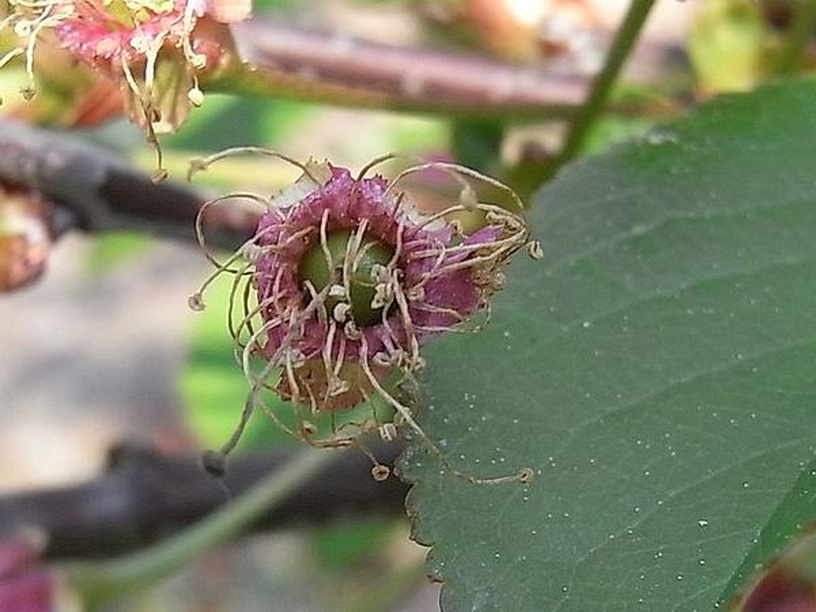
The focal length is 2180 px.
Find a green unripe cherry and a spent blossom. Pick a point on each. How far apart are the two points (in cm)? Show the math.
Green unripe cherry: pixel (358, 276), depth ≈ 8.7 cm
Spent blossom: pixel (359, 291), depth ≈ 8.7 cm
Gap across the image ≈ 0.1 cm
Depth gap = 8.7 − 8.7 = 0.0 cm
Distance = √(gap across the image² + depth gap²) = √(0.1² + 0.0²) = 0.1 cm
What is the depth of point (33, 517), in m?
0.12
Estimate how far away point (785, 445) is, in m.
0.08
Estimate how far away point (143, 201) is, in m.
0.11
